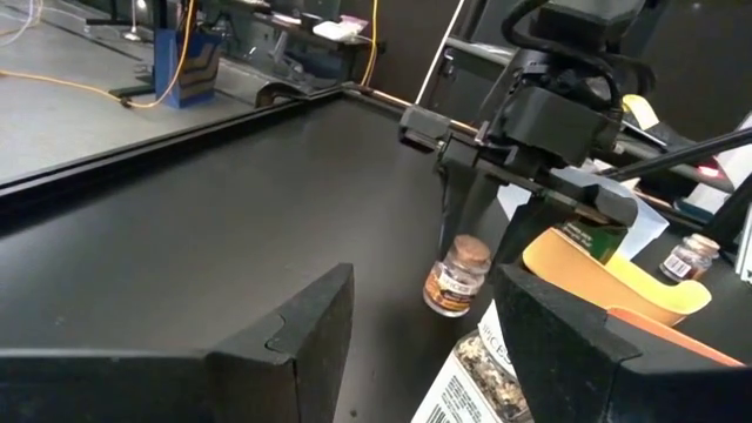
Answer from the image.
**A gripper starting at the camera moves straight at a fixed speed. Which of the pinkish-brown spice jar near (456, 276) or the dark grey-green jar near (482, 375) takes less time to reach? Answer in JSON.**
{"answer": "the dark grey-green jar"}

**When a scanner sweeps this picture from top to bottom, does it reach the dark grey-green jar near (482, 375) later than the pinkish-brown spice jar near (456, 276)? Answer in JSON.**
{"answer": "yes"}

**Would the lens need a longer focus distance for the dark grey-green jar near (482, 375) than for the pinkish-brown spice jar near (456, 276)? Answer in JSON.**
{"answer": "no"}

